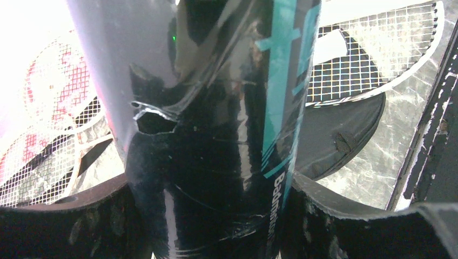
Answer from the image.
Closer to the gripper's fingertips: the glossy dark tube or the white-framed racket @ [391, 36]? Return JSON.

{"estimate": "glossy dark tube"}

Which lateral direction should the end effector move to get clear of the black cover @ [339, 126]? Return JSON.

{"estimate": "left"}

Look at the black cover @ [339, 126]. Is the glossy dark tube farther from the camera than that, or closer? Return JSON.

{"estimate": "closer"}

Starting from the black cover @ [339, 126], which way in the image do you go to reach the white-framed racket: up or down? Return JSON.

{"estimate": "up"}

